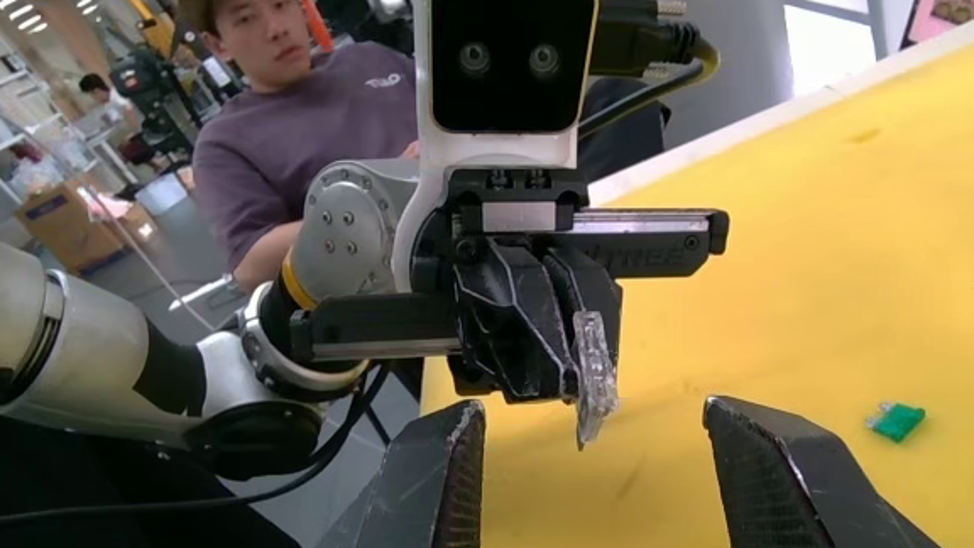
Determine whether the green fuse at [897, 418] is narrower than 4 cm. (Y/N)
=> Y
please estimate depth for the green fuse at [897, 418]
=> about 27.6 cm
